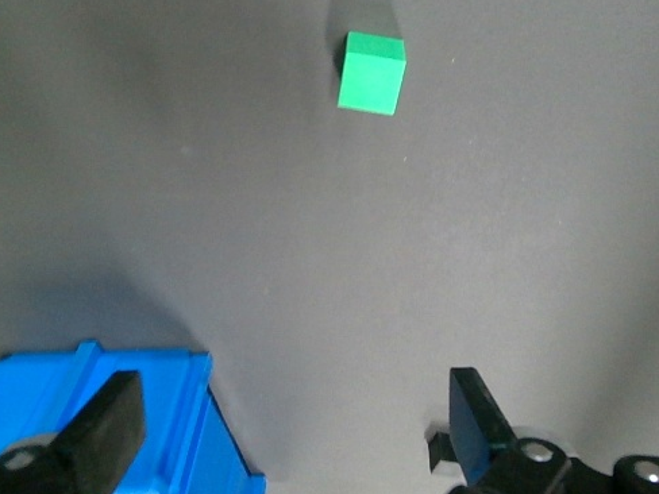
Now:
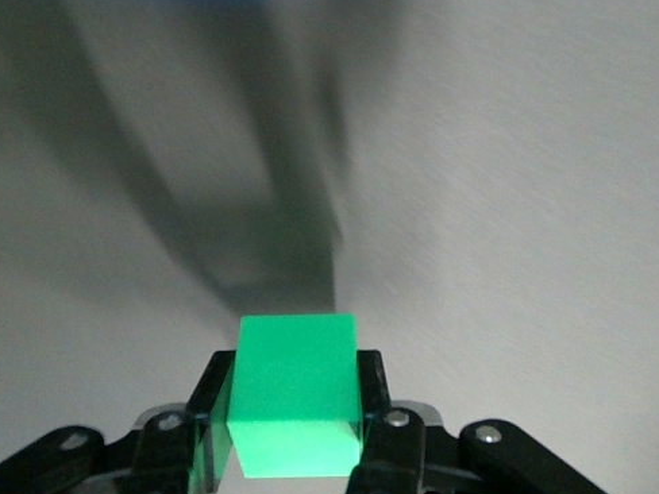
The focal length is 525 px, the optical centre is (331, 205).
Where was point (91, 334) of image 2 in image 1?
[289, 74]
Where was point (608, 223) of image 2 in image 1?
[569, 31]
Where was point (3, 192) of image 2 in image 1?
out of view
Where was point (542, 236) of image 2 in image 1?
[536, 36]
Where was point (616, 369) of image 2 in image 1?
[572, 152]
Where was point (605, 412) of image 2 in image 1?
[565, 194]
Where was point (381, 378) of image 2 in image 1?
on the gripper
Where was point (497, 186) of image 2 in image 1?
out of view
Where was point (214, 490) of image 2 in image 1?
on the gripper
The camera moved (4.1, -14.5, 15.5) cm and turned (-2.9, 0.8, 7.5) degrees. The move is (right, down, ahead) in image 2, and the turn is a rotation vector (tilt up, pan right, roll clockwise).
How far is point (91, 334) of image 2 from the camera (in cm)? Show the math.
Match in image 1: (289, 74)
Lens distortion: small
With the camera's turn undone = (289, 74) rotated by (2.9, -0.8, -7.5) degrees = (262, 52)
Disparity in y = 52 - 334 = -282 px
Pixels from centre = 52 - 205 = -153 px
Depth = (focal length * move down - pixels from centre * move ahead) / disparity = (525 * (-14.5) - (-153) * 15.5) / (-282) = (-7612.5 - (-2371.5)) / (-282) = -5241 / (-282) = 18.6 cm
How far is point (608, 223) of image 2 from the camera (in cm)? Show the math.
Match in image 1: (569, 31)
Lens distortion: small
With the camera's turn undone = (569, 31) rotated by (2.9, -0.8, -7.5) degrees = (538, -28)
Disparity in y = -28 - 223 = -251 px
Pixels from centre = -28 - 205 = -233 px
Depth = (focal length * move down - pixels from centre * move ahead) / disparity = (525 * (-14.5) - (-233) * 15.5) / (-251) = (-7612.5 - (-3611.5)) / (-251) = -4001 / (-251) = 15.9 cm
